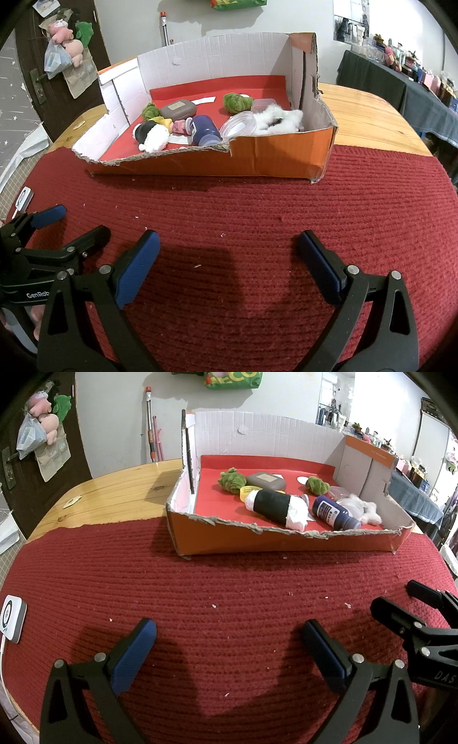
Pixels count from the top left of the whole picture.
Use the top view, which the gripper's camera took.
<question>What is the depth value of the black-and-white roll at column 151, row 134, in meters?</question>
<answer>0.17</answer>
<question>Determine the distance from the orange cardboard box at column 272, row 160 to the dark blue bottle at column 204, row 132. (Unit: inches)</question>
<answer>3</answer>
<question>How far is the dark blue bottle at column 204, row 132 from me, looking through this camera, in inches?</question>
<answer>6</answer>
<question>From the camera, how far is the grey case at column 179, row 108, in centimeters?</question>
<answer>22</answer>
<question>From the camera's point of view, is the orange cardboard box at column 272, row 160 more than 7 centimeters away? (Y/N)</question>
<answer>Y</answer>
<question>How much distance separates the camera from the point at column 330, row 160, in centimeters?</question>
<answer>15</answer>
